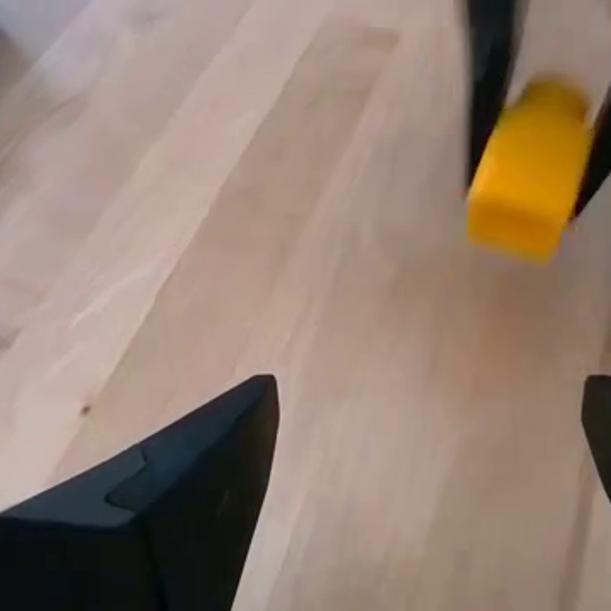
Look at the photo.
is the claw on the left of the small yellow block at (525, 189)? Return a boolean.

true

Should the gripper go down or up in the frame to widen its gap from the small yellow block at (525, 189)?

down

